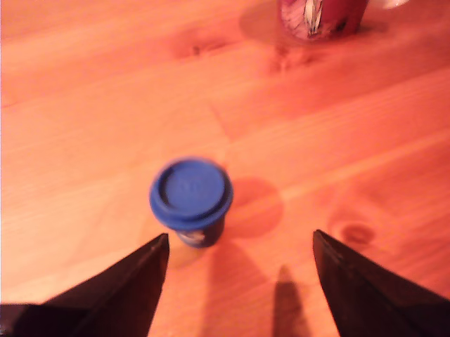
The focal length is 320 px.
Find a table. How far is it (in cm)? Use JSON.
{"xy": [84, 105], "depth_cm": 22.8}
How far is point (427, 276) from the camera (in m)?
0.149
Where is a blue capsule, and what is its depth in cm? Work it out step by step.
Position in the image: (192, 199)
Edges: (159, 173), (224, 220)
Size in the image = sqrt((224 - 159)^2 + (220 - 173)^2) = 80 px
Real size: about 3.5 cm
Distance from the camera = focal length * real size / size in the image = 320 * 3.5 / 80 = 14.0 cm
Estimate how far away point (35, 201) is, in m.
0.183
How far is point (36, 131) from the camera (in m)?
0.215
